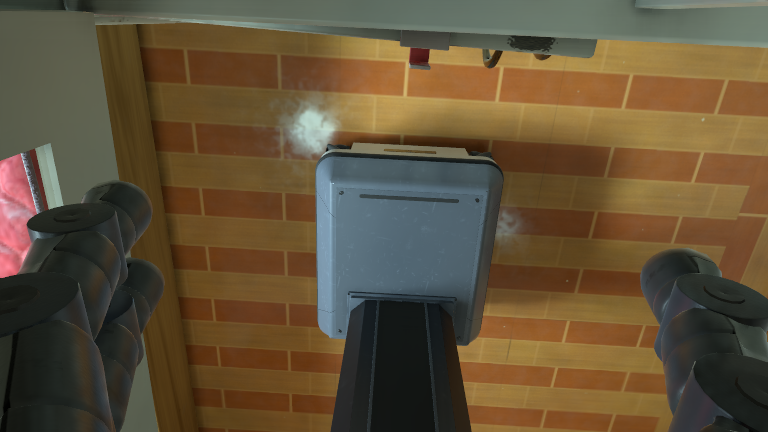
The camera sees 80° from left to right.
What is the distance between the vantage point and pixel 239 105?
131.8 cm

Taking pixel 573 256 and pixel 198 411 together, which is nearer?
pixel 573 256

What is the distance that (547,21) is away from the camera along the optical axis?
0.989 feet

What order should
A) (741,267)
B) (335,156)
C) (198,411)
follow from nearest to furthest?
(335,156) < (741,267) < (198,411)

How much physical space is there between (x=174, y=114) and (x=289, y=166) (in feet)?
1.168

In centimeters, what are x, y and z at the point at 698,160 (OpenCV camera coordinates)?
(91.1, -16.1, 133.9)

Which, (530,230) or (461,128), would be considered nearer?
(461,128)

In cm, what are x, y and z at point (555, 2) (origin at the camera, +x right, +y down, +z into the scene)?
(11.0, -13.7, 29.7)

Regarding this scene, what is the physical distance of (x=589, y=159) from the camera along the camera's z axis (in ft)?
4.423

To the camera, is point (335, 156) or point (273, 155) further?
point (273, 155)

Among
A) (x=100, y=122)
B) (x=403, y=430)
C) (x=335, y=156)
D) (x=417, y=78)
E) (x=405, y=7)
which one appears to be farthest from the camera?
(x=417, y=78)

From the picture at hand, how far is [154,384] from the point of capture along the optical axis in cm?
143.9

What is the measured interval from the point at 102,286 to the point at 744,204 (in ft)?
5.666

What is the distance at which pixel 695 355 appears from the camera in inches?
3.36

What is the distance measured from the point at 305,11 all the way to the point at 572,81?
1.139m

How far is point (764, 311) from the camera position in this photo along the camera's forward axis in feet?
0.314

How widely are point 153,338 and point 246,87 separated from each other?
0.811 metres

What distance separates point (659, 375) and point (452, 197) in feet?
3.754

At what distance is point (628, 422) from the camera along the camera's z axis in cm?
174.1

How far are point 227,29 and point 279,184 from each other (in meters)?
0.449

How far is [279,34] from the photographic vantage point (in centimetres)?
124.0

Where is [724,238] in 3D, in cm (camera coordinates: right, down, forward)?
(105.5, 7.0, 143.3)

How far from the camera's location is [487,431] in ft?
5.844
